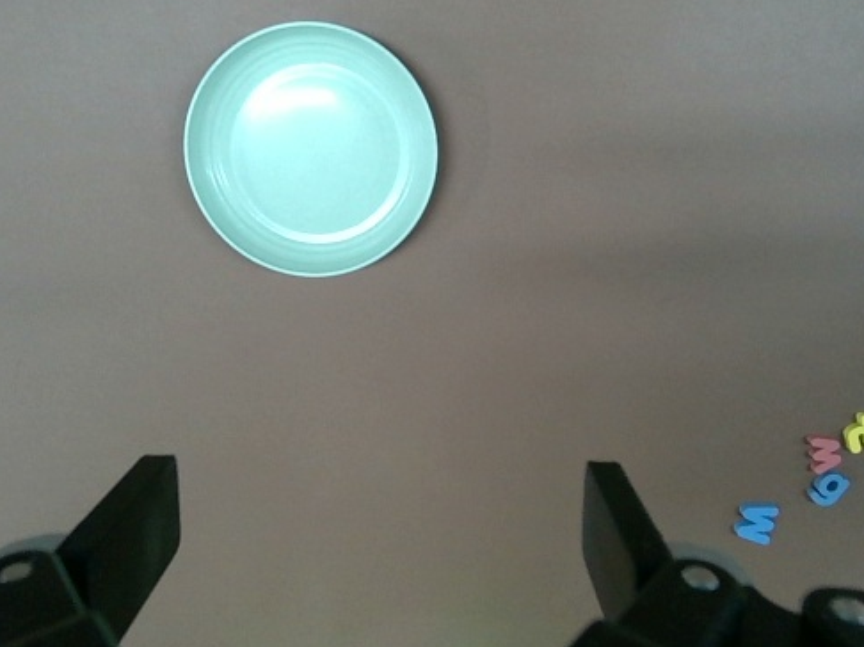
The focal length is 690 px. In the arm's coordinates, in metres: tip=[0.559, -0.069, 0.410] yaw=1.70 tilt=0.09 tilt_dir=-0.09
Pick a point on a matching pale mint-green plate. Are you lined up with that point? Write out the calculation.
Matching pale mint-green plate: pixel (308, 128)
Going straight down, the gripper lands at: (424, 219)
Offset right in the image ≈ -0.092 m
Offset up in the image ≈ 0.076 m
Image right, in the arm's axes = (cos(yaw), sin(yaw)) = (cos(1.70), sin(1.70)) = (-0.129, 0.992)
Image up, in the arm's axes = (-sin(yaw), cos(yaw)) = (-0.992, -0.129)
Move = offset right × image right + offset up × image up = -0.092 × (-0.129, 0.992) + 0.076 × (-0.992, -0.129) = (-0.064, -0.101) m
Goal = tip + move = (0.559, -0.069) + (-0.064, -0.101) = (0.495, -0.170) m
Distance to move = √((-0.064)² + (-0.101)²) = 0.120 m
Lined up (within 0.02 m)? 0.120 ≥ 0.02, so no
